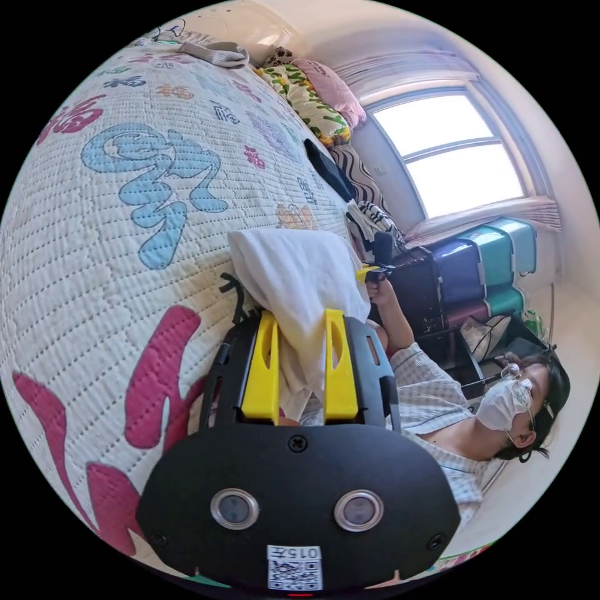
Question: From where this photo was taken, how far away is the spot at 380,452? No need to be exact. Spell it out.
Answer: Forty millimetres

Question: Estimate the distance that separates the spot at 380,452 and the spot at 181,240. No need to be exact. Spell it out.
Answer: One hundred seventy-three millimetres

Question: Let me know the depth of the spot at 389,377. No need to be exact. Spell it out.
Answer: Seventy-three millimetres

